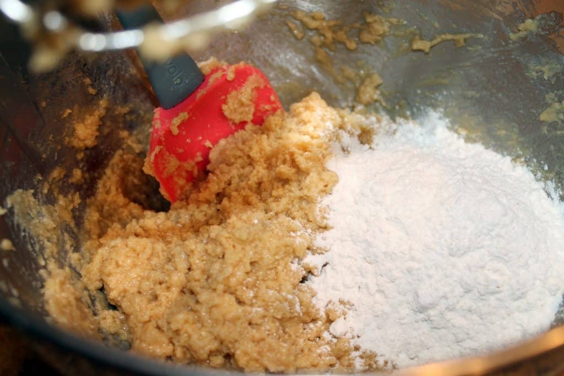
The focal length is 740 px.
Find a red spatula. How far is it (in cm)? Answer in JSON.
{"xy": [196, 110], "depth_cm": 35.0}
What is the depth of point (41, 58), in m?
0.309
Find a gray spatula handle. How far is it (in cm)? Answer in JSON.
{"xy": [169, 70], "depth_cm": 34.1}
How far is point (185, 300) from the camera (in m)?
0.311
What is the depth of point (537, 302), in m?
0.310
